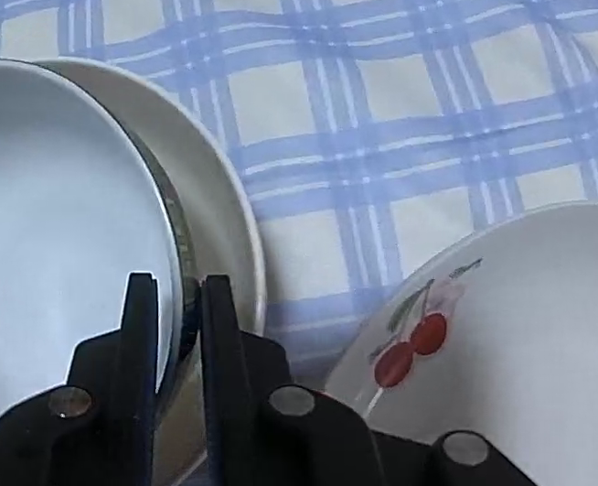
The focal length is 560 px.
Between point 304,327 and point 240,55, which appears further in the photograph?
point 240,55

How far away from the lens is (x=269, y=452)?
0.08m

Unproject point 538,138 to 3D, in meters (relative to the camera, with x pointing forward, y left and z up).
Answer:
(0.201, -0.093, 0.036)

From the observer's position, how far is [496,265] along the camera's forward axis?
16.9 centimetres

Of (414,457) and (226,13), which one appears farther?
(226,13)

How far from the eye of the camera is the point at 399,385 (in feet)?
0.56

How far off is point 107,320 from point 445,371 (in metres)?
0.10

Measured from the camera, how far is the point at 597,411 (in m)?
0.17

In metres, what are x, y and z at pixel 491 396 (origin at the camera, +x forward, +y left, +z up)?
(0.177, -0.065, -0.052)

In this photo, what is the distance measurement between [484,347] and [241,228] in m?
0.09

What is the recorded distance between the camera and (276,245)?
19.4cm

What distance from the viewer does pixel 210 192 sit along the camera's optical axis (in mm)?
147

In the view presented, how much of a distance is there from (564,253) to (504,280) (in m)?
0.02

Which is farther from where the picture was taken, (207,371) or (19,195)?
(19,195)

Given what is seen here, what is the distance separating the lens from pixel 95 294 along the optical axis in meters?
0.15

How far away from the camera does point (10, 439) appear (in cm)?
6.9

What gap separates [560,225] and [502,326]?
3.7 centimetres

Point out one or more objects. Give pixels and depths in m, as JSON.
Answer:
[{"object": "cream plate", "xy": [225, 181], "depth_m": 0.148}, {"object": "cherry-painted white plate", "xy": [572, 364], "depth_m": 0.178}]
